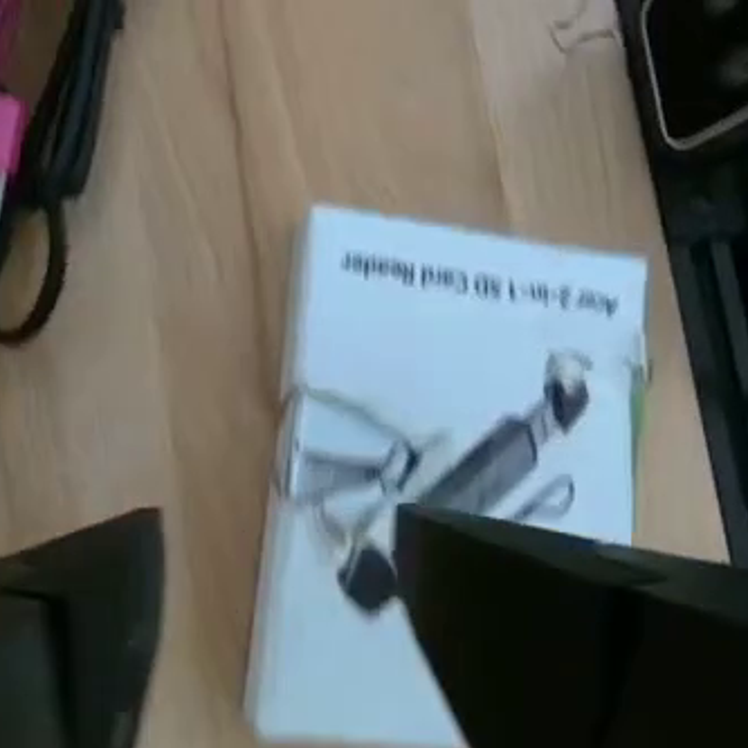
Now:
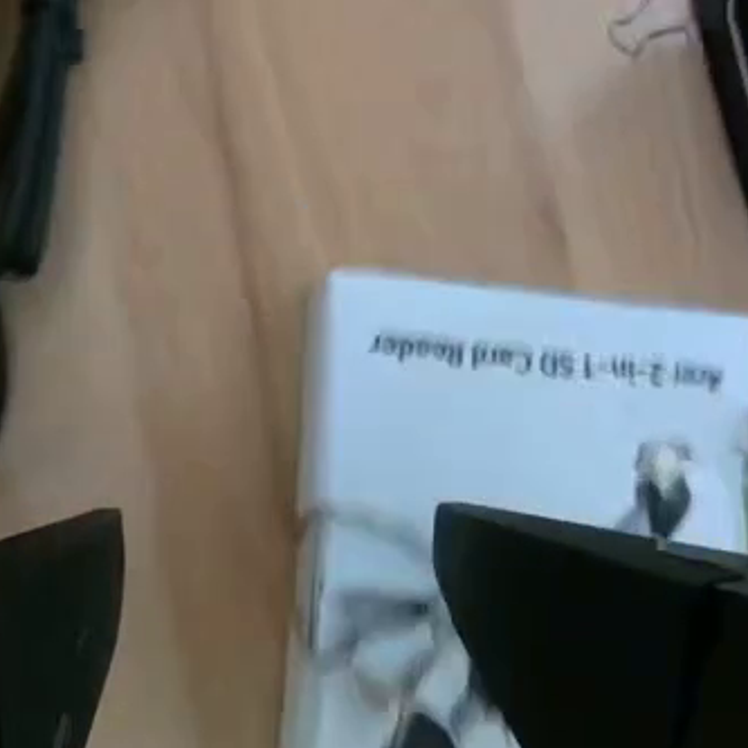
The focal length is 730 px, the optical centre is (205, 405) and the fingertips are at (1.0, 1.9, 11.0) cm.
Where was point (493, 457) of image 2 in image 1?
[434, 357]
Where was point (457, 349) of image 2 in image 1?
[409, 270]
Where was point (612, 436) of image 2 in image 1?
[526, 345]
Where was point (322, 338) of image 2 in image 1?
[303, 258]
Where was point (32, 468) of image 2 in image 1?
[69, 353]
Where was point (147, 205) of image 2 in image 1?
[169, 151]
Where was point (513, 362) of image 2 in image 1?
[453, 283]
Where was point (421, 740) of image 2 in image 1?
[368, 569]
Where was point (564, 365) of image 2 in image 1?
[493, 287]
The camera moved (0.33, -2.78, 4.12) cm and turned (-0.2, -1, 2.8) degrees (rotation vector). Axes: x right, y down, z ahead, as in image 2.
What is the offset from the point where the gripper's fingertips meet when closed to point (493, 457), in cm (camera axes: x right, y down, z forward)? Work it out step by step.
Match in image 1: (434, 357)
Lens distortion: small
Without the rotation = (434, 357) rotated by (0.2, 1, -2.8) degrees = (445, 343)
Parallax in y = 343 - 457 = -114 px
Pixels from centre = 343 - 405 = -62 px
Depth = (focal length * move down - pixels from centre * move ahead) / parallax = (730 * (-2.78) - (-62) * 4.12) / (-114) = (-2029.4 - (-255.44)) / (-114) = -1773.96 / (-114) = 15.6 cm
Right of the camera = (x - centre x) * depth / focal length = (493 - 205) * 15.6 / 730 = 6.2 cm
Down from the camera = (y - centre y) * depth / focal length = (457 - 405) * 15.6 / 730 = 1.1 cm
From the fingertips = (right, down, depth) - fingertips = (6.2, 1.1, 15.6) - (1.0, 1.9, 11.0) = (5.2, -0.8, 4.6) cm
Would the fingertips close on that exact spot? no
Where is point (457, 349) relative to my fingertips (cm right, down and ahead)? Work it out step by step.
Match in image 1: (409, 270)
Lens distortion: small
Without the rotation = (409, 270) rotated by (0.2, 1, -2.8) degrees = (416, 257)
Parallax in y = 257 - 349 = -92 px
Pixels from centre = 257 - 405 = -148 px
Depth = (focal length * move down - pixels from centre * move ahead) / parallax = (730 * (-2.78) - (-148) * 4.12) / (-92) = (-2029.4 - (-609.76)) / (-92) = -1419.64 / (-92) = 15.4 cm
Right of the camera = (x - centre x) * depth / focal length = (457 - 205) * 15.4 / 730 = 5.3 cm
Down from the camera = (y - centre y) * depth / focal length = (349 - 405) * 15.4 / 730 = -1.2 cm
From the fingertips = (right, down, depth) - fingertips = (5.3, -1.2, 15.4) - (1.0, 1.9, 11.0) = (4.3, -3.1, 4.4) cm
Would the fingertips close on that exact spot? no
